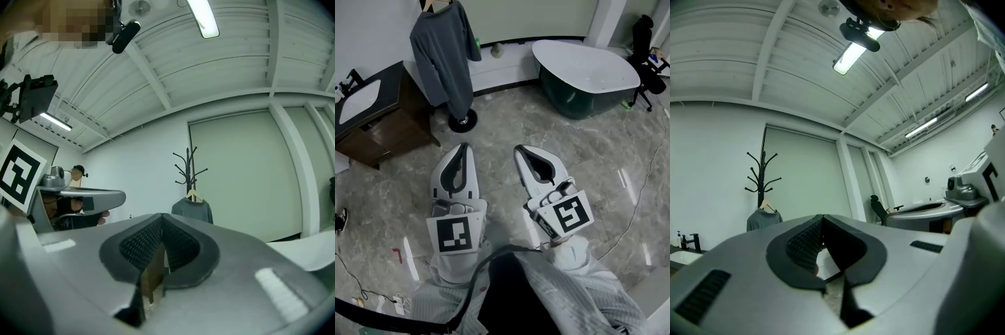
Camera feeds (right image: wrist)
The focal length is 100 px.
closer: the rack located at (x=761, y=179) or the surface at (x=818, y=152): rack located at (x=761, y=179)
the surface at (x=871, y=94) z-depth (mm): 1671
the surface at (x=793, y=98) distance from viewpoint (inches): 54.8
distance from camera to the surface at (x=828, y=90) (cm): 145.1
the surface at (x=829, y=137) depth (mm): 2207
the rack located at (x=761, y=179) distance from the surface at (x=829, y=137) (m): 1.756
